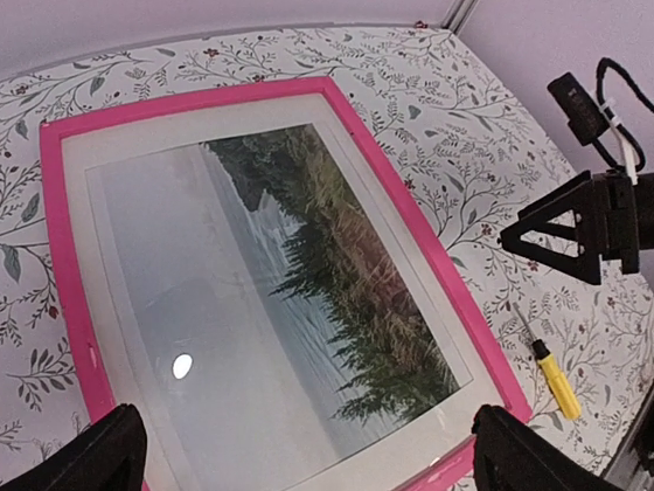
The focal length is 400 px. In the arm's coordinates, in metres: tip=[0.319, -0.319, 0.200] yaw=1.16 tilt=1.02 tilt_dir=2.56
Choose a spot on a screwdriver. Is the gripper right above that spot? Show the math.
Screwdriver: pixel (558, 384)
Going straight down, the gripper lands at: (236, 443)
Gap right in the image ≈ 0.316 m
Gap up in the image ≈ 0.037 m
Image right, in the arm's axes = (cos(yaw), sin(yaw)) = (cos(1.16), sin(1.16)) = (0.399, 0.917)
Image up, in the arm's axes = (-sin(yaw), cos(yaw)) = (-0.917, 0.399)
Move = gap right × image right + gap up × image up = 0.316 × (0.399, 0.917) + 0.037 × (-0.917, 0.399) = (0.092, 0.305) m
Target = tip + move = (0.319, -0.319) + (0.092, 0.305) = (0.411, -0.014) m
Length of the move = √(0.092² + 0.305²) = 0.319 m
Lined up (within 0.02 m)? 0.319 ≥ 0.02, so no
